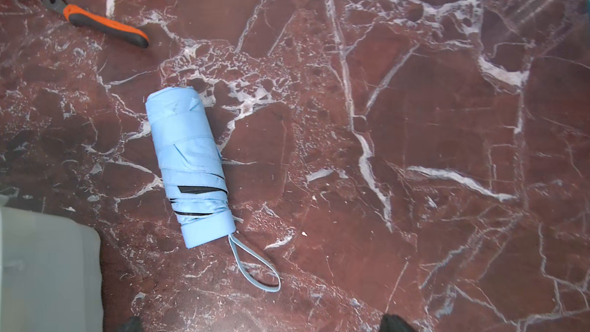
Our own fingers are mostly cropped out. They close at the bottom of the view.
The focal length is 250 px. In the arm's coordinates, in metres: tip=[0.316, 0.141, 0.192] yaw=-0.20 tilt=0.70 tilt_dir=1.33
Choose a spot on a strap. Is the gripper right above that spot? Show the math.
Strap: pixel (273, 289)
Spot straight below the gripper: (258, 278)
Offset right in the image: about 0.016 m
Offset up in the image: about -0.010 m
Image right, in the arm's axes = (cos(yaw), sin(yaw)) = (cos(-0.20), sin(-0.20)) = (0.980, -0.199)
Image up, in the arm's axes = (-sin(yaw), cos(yaw)) = (0.199, 0.980)
Move = offset right * image right + offset up * image up = 0.016 * (0.980, -0.199) + (-0.010) * (0.199, 0.980) = (0.014, -0.013) m
New position = tip + move = (0.316, 0.141) + (0.014, -0.013) = (0.330, 0.128) m
Distance to move = sqrt(0.014^2 + (-0.013)^2) = 0.019 m
Lined up (within 0.02 m)? 0.019 < 0.02, so yes
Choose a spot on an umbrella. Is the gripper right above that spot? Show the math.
Umbrella: pixel (187, 151)
Spot straight below the gripper: (258, 278)
Offset right in the image: about -0.074 m
Offset up in the image: about 0.118 m
Image right, in the arm's axes = (cos(yaw), sin(yaw)) = (cos(-0.20), sin(-0.20)) = (0.980, -0.199)
Image up, in the arm's axes = (-sin(yaw), cos(yaw)) = (0.199, 0.980)
Move = offset right * image right + offset up * image up = -0.074 * (0.980, -0.199) + 0.118 * (0.199, 0.980) = (-0.049, 0.130) m
New position = tip + move = (0.316, 0.141) + (-0.049, 0.130) = (0.267, 0.271) m
Distance to move = sqrt((-0.049)^2 + 0.130^2) = 0.139 m
Lined up (within 0.02 m)? 0.139 >= 0.02, so no
